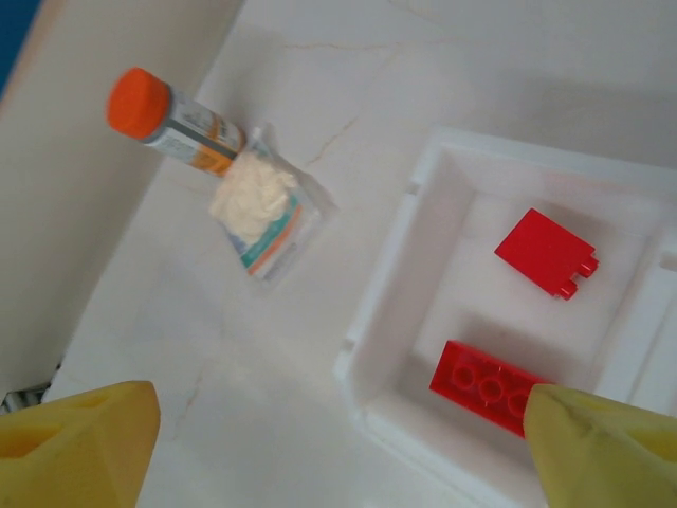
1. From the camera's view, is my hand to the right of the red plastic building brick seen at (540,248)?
No.
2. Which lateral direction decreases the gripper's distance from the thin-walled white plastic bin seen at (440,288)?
Right.
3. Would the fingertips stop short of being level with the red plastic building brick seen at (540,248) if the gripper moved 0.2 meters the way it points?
No.
